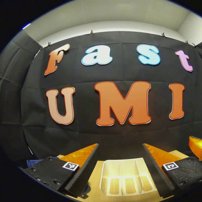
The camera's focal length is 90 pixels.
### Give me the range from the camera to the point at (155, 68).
approximately 20.8 inches

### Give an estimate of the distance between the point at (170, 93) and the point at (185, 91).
approximately 6.9 inches

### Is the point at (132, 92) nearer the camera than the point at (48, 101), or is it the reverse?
the point at (132, 92)

